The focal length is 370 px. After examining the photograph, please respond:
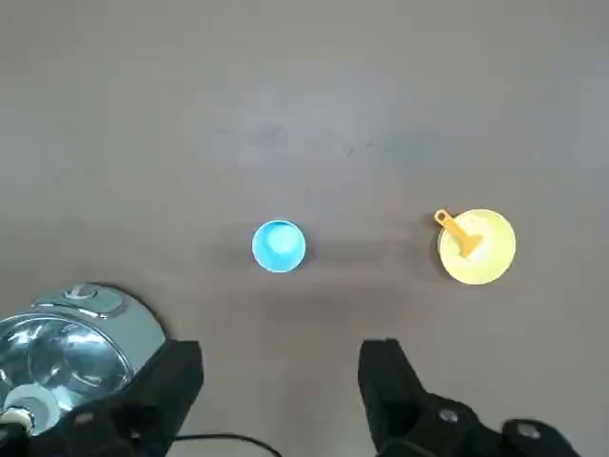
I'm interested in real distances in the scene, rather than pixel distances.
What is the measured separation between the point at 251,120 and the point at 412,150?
262 mm

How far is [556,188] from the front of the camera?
1.966 ft

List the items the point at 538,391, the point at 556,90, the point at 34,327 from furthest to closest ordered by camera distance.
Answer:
the point at 538,391 → the point at 556,90 → the point at 34,327

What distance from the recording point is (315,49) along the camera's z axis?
0.57 meters

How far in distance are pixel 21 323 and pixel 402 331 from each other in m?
0.58

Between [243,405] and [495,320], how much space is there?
0.47 metres

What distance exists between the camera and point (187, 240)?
24.08 inches

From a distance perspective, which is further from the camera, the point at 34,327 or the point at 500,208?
the point at 500,208

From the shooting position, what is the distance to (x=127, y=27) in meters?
0.56

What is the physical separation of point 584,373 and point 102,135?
0.92 metres

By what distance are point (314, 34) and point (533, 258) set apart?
1.678 ft

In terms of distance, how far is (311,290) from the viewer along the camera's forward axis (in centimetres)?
62.4

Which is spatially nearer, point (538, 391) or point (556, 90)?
point (556, 90)

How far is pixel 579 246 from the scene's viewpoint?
61.3cm

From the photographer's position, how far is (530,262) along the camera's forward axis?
2.024 feet

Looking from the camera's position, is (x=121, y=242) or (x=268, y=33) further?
(x=121, y=242)

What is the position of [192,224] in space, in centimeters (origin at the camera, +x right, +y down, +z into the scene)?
(-18.9, -1.4, 60.8)

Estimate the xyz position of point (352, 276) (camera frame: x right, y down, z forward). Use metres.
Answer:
(0.076, 0.074, 0.620)

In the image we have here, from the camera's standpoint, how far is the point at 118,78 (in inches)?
22.60

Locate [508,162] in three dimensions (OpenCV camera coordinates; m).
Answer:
(0.327, -0.114, 0.594)

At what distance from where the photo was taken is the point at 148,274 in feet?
2.04

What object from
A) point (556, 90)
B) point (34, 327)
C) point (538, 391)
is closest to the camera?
point (34, 327)

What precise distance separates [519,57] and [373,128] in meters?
0.25
